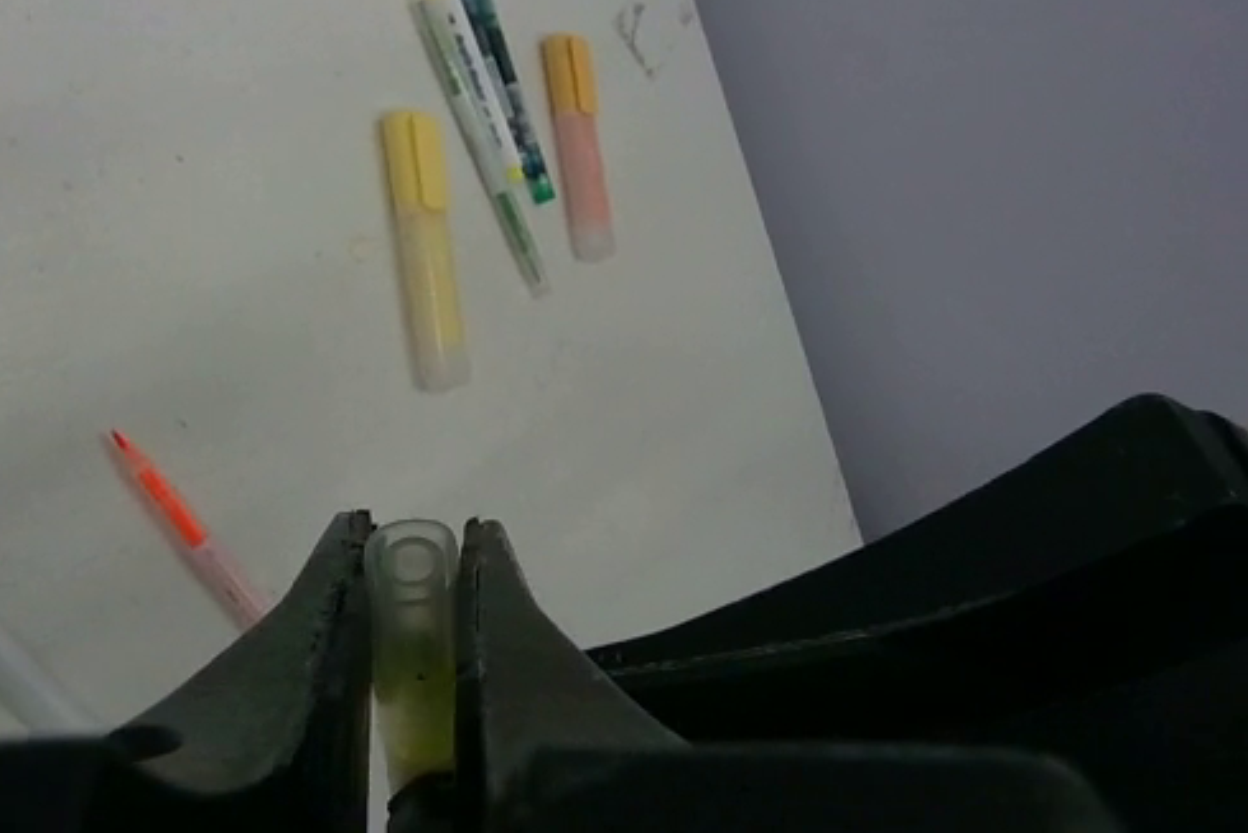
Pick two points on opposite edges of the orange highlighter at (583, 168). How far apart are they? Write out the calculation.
Real size: about 11.8 cm
Edges: (564, 33), (596, 260)
Size in the image = sqrt((596 - 564)^2 + (260 - 33)^2) = 229 px
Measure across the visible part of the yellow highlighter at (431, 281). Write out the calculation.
Real size: about 11.6 cm
Edges: (408, 112), (446, 387)
Size in the image = sqrt((446 - 408)^2 + (387 - 112)^2) = 278 px
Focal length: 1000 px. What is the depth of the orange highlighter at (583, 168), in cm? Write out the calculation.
Depth = focal length * real size / size in the image = 1000 * 11.8 / 229 = 51.5 cm
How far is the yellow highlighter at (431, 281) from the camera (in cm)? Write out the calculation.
Depth = focal length * real size / size in the image = 1000 * 11.6 / 278 = 41.7 cm
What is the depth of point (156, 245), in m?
0.33
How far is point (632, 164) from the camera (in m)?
0.56
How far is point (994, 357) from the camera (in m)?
0.65
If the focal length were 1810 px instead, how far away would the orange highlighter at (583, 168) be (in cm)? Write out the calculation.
Depth = focal length * real size / size in the image = 1810 * 11.8 / 229 = 93.3 cm
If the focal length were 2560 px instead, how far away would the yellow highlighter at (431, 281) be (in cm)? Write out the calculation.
Depth = focal length * real size / size in the image = 2560 * 11.6 / 278 = 106.8 cm
